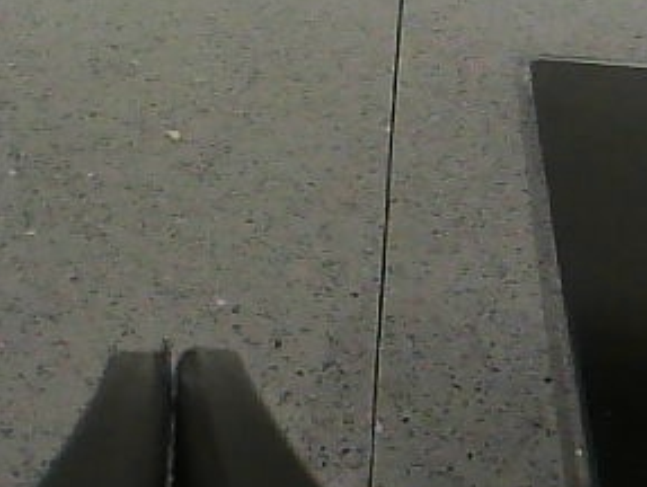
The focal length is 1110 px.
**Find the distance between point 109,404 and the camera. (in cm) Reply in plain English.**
Point 109,404 sits 10.2 cm from the camera.

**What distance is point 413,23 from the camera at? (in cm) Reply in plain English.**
The range from the camera to point 413,23 is 56.6 cm.

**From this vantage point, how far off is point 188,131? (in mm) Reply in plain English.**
Point 188,131 lies at roughly 468 mm from the camera.

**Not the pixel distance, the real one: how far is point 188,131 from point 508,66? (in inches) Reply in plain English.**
A string stretched from point 188,131 to point 508,66 would measure 6.3 in.

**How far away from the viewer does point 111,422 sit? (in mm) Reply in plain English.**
Point 111,422 appears at a camera distance of 98 mm.

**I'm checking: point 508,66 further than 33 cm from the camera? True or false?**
True

